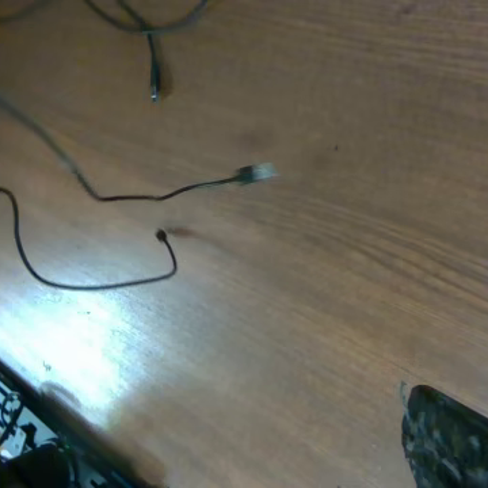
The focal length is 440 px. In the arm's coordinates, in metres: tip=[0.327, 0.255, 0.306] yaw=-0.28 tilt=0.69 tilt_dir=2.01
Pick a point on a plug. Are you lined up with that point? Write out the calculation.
Plug: at (254, 174)
Spot straight below the gripper: (384, 309)
Error right in the picture ≈ -0.117 m
Error up in the picture ≈ 0.127 m
Picture right, in the arm's axes = (cos(yaw), sin(yaw)) = (cos(-0.28), sin(-0.28)) = (0.961, -0.276)
Picture up, in the arm's axes = (-sin(yaw), cos(yaw)) = (0.276, 0.961)
Move = error right × picture right + error up × picture up = -0.117 × (0.961, -0.276) + 0.127 × (0.276, 0.961) = (-0.077, 0.154) m
Goal = tip + move = (0.327, 0.255) + (-0.077, 0.154) = (0.250, 0.409) m
Length of the move = √((-0.077)² + 0.154²) = 0.172 m
Lined up (within 0.02 m)? 0.172 ≥ 0.02, so no
